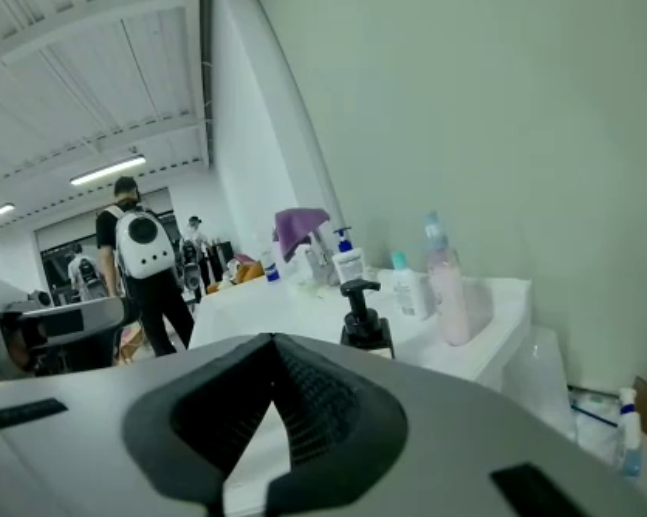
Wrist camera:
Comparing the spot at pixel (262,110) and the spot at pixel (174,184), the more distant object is the spot at pixel (174,184).
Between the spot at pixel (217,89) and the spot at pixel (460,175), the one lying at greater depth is the spot at pixel (217,89).
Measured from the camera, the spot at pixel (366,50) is 53.6 centimetres away.
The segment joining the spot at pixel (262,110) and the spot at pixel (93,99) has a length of 223.4 centimetres.
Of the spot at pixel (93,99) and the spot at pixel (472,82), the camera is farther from the spot at pixel (93,99).
